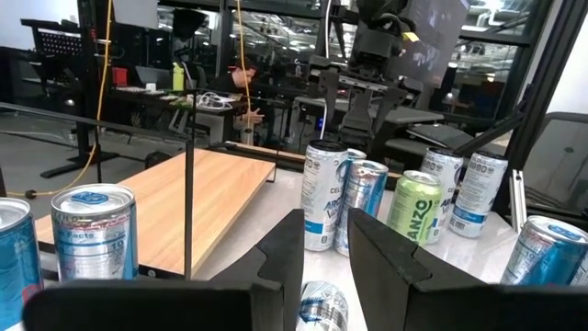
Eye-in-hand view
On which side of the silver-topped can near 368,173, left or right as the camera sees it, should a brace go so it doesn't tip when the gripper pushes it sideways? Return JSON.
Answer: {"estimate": "right"}
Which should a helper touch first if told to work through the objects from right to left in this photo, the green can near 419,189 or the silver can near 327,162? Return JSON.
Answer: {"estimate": "the green can"}
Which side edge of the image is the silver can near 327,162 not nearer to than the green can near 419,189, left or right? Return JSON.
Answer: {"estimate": "right"}
